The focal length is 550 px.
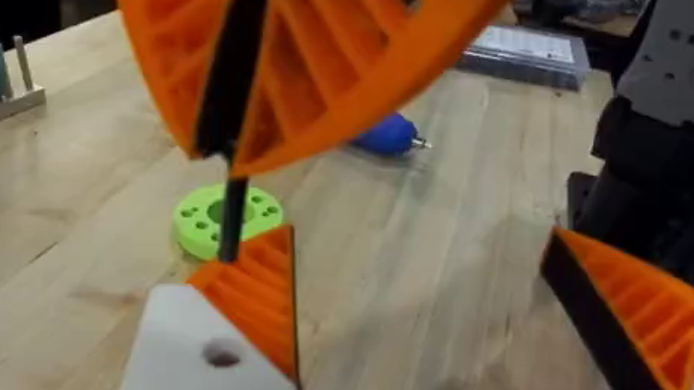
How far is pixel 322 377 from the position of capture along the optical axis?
339 millimetres

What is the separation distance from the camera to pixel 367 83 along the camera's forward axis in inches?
4.23

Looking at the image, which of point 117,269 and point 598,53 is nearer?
point 117,269

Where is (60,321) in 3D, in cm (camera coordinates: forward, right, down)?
(34.0, -18.8, 8.3)

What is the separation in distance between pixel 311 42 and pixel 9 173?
1.518 ft

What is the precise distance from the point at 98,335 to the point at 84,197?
162mm

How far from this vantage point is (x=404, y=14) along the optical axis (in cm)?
10.2

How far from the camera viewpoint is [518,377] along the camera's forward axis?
1.201ft

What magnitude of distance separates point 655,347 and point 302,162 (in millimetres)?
441

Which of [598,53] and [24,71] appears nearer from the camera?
[24,71]

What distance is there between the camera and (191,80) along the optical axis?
12.5 centimetres

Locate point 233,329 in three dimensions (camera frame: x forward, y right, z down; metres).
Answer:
(0.118, -0.025, 0.030)

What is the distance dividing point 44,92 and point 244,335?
22.56 inches

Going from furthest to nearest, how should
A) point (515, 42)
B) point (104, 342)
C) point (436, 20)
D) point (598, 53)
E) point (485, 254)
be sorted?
point (598, 53), point (515, 42), point (485, 254), point (104, 342), point (436, 20)

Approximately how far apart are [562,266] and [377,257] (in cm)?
28.6

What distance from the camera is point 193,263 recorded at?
0.41 metres

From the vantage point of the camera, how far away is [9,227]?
40.9 cm

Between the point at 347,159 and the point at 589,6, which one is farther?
the point at 589,6

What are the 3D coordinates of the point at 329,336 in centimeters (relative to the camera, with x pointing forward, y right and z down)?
(36.8, -1.2, 9.6)

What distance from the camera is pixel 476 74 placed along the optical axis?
83.6cm

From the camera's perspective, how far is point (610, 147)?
42.9cm

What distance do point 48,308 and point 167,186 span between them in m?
0.16

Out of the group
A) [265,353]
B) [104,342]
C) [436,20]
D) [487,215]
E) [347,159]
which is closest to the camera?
[436,20]
